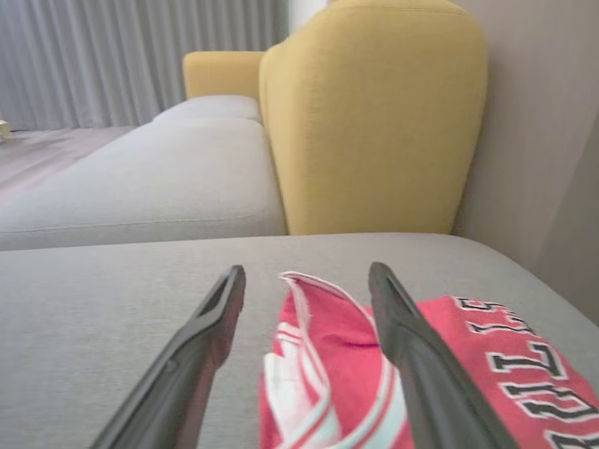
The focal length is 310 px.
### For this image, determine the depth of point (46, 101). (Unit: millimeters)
about 3265 mm

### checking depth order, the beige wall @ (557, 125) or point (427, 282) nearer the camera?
point (427, 282)

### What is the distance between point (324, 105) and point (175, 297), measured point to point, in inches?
about 13.3 in

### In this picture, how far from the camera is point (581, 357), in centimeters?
about 23.8 cm

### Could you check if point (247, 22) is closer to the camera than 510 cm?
yes

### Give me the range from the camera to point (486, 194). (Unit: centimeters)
about 50.9 cm

